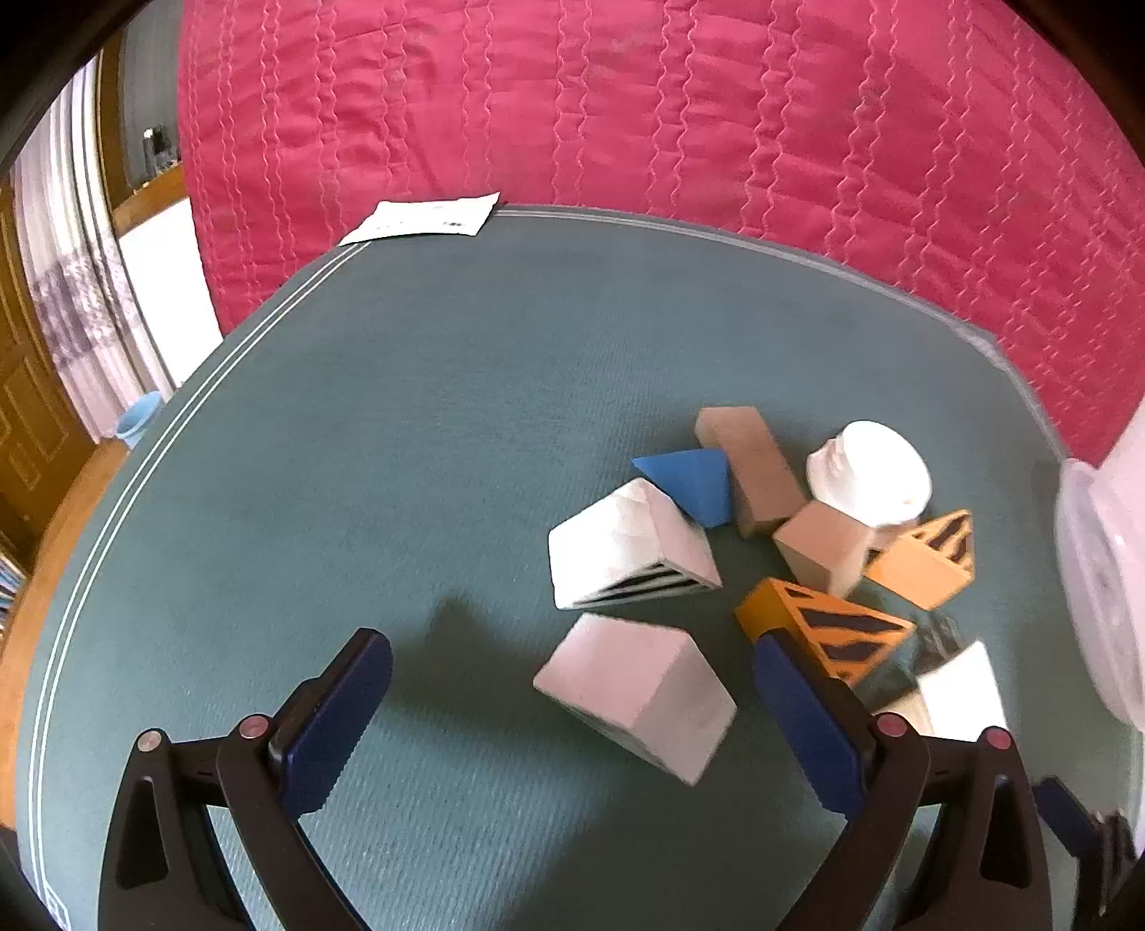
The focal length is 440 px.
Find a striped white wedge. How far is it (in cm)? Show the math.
Position in the image: (630, 552)
Edge pixels: (620, 487), (638, 598)
Apparent size = √((638 - 620)² + (598 - 487)²) = 112 px
True size ≈ 3.6 cm
Distance = focal length · true size / apparent size = 440 · 3.6 / 112 = 14.1 cm
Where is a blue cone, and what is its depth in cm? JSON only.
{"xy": [691, 484], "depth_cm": 15.3}
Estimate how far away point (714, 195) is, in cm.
35.6
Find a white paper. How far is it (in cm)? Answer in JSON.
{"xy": [423, 219], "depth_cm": 35.3}
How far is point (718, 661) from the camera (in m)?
0.132
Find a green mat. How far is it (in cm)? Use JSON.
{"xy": [358, 466], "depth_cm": 17.4}
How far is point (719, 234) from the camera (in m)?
0.367
